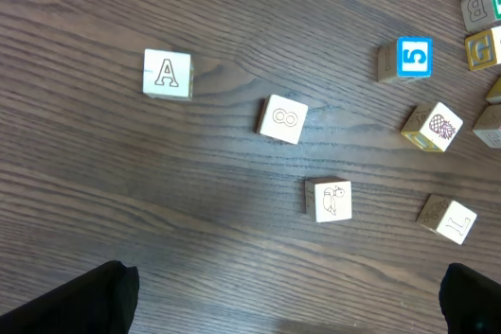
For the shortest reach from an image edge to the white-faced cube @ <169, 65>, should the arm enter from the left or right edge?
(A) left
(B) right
A
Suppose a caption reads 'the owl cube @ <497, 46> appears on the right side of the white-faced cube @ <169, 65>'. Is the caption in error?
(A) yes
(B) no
B
